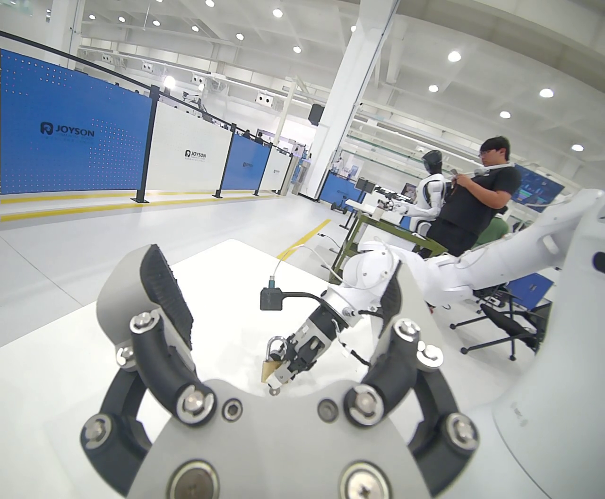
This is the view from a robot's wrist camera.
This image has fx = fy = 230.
Please report the distance between the lens and point 94,357.
[A] 0.33 m
[B] 0.60 m
-> A
Determine whether point 405,41 or the key seen at 273,390 is closer to the camera.
[A] point 405,41
[B] the key seen at 273,390
-> B
How far away from the viewer does point 86,100 sit?
[A] 0.81 m
[B] 1.58 m
[C] 3.05 m
-> B
I need the actual distance from the key seen at 273,390 to point 86,100, not the on-screen one.
[A] 2.36 m
[B] 1.15 m
-> A
From the camera, how far is point 190,23?
[A] 7.69 m
[B] 3.23 m
[C] 4.98 m
-> C
How far does the camera sit from point 180,60?
[A] 22.54 m
[B] 5.40 m
[C] 11.04 m
[D] 2.65 m
-> B
Could you work out the distance between point 226,234 and point 294,364?
[A] 1.52 m
[B] 0.99 m
[C] 2.33 m
-> C
Quick one: depth of point 226,234?
[A] 3.67 m
[B] 2.53 m
[C] 7.68 m
[D] 5.31 m
-> B
